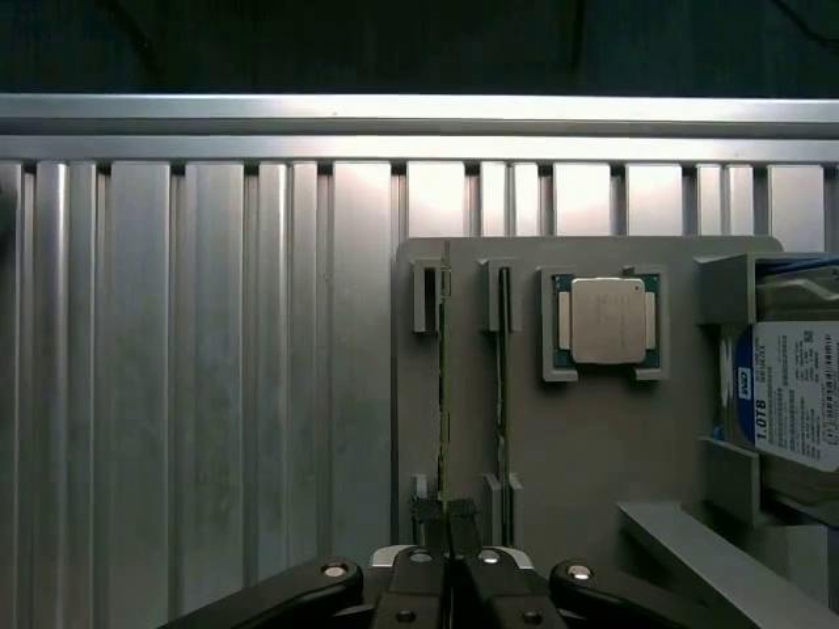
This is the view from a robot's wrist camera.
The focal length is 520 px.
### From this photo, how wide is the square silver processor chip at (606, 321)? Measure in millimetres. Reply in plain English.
The physical width of the square silver processor chip at (606, 321) comes out to 37 millimetres.

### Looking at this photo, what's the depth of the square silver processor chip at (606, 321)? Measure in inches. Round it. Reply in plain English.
The camera is separated from the square silver processor chip at (606, 321) by 10 inches.

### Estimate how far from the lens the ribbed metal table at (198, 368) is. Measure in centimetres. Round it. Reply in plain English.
The estimated depth of the ribbed metal table at (198, 368) from the camera is 27 centimetres.

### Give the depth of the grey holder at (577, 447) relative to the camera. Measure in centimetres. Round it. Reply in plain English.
Seen from the camera, the grey holder at (577, 447) lies at a depth of 27 centimetres.

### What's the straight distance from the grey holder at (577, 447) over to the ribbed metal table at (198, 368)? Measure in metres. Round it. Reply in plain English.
Straight-line distance, the grey holder at (577, 447) to the ribbed metal table at (198, 368): 0.20 metres.

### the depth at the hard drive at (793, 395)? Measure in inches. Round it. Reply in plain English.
From the lens, the hard drive at (793, 395) is about 8 inches away.

